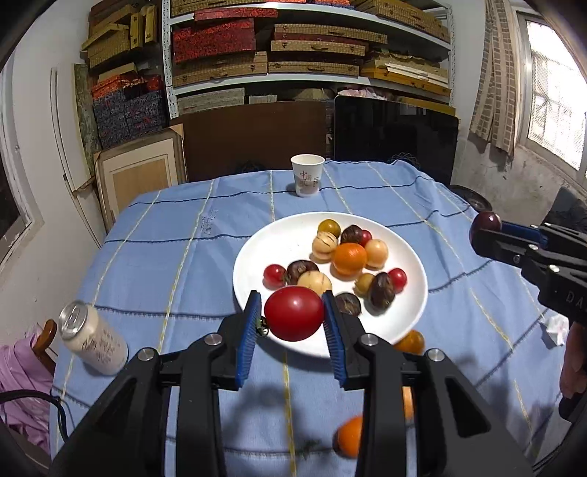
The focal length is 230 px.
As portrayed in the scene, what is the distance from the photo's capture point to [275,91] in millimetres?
1110

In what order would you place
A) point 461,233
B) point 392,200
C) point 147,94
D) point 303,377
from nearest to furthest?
point 303,377 < point 461,233 < point 392,200 < point 147,94

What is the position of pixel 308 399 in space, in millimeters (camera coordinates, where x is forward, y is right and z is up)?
(187, 18, -158)

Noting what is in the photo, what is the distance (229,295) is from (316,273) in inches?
4.83

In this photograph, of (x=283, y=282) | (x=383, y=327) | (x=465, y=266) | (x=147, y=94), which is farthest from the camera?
(x=147, y=94)

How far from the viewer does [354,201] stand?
48.2cm

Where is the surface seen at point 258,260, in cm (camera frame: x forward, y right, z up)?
(31.6, -4.5, -2.6)

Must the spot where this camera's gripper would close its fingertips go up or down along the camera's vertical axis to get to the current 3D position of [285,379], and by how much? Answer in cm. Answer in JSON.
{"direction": "down", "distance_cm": 10.9}

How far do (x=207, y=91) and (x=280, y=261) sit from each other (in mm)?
1210

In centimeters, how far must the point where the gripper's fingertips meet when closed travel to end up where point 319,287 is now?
11.8

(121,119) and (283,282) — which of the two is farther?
(121,119)

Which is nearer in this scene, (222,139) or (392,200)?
(392,200)

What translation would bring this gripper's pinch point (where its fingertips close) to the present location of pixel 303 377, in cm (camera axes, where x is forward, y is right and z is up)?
(7.6, 1.4, -10.7)

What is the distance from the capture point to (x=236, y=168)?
1.223 m

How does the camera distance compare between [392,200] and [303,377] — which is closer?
[303,377]

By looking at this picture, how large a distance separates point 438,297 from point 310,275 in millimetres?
200

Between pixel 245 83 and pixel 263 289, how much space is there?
119.3 cm

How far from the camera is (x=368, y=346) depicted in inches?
2.84

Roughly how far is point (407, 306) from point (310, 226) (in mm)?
203

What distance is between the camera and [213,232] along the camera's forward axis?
402 millimetres

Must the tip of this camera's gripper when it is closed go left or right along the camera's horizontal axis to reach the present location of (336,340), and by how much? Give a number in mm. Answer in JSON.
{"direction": "right", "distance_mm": 19}

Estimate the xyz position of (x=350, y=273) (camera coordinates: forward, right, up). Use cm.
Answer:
(29.2, 8.0, -4.1)

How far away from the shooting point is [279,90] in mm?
1112

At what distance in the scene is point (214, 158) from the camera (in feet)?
3.836

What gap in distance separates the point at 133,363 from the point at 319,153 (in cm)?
135.9

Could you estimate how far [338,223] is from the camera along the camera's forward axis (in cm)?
37.8

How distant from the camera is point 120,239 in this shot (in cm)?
38.0
